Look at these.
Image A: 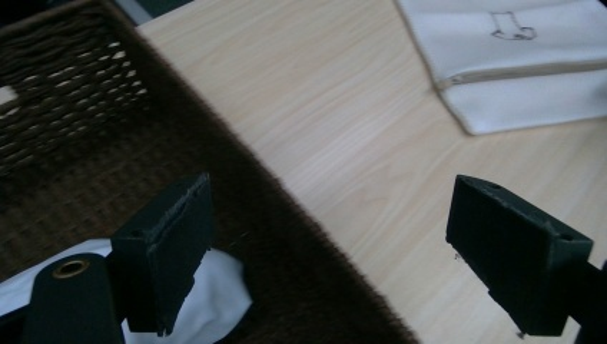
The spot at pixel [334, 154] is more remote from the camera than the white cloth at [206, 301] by 11.6 cm.
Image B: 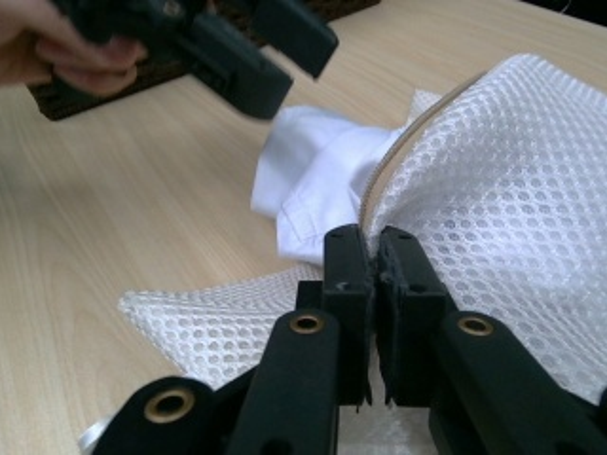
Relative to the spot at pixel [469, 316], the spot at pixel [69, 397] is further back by 12.6 cm.
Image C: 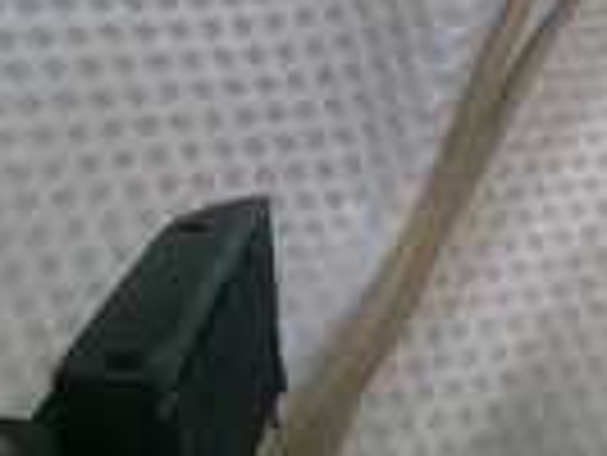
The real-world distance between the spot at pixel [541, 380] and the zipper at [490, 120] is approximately 4.1 cm.
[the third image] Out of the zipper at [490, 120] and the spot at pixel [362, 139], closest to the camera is the spot at pixel [362, 139].
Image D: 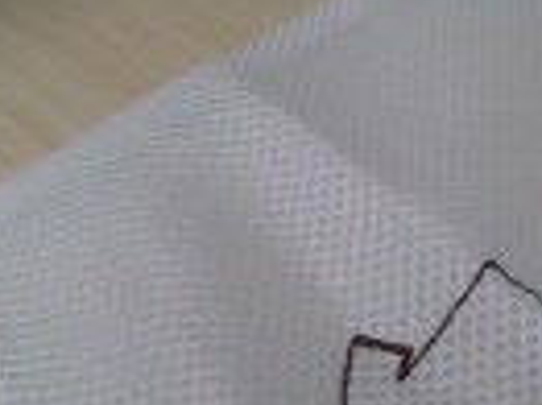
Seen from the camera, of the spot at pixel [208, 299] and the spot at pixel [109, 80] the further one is the spot at pixel [109, 80].
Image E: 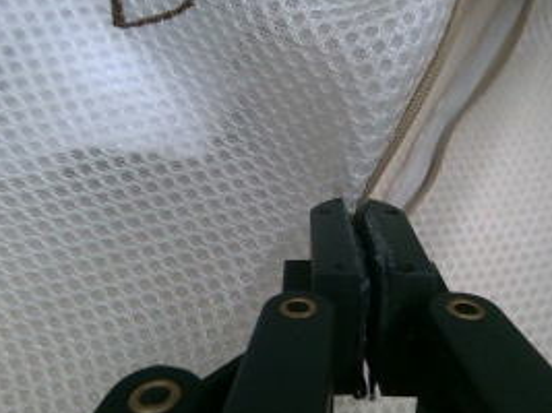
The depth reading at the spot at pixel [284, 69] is 12.9 cm.
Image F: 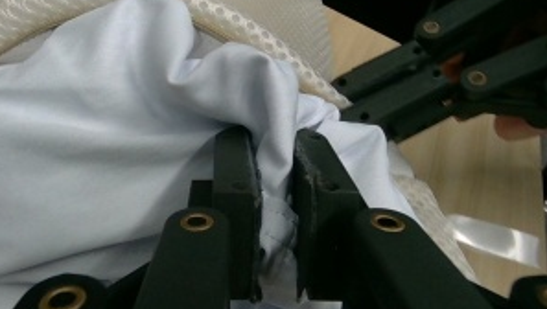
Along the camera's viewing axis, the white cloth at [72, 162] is 9.2 cm out.
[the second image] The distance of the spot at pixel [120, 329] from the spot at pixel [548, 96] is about 22.0 cm.
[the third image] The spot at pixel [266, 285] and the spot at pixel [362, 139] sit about 3.8 cm from each other.
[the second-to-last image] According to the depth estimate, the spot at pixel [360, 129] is 12.2 cm from the camera.
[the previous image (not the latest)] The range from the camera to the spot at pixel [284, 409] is 5.1 cm.
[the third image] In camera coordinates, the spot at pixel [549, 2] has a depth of 16.0 cm.
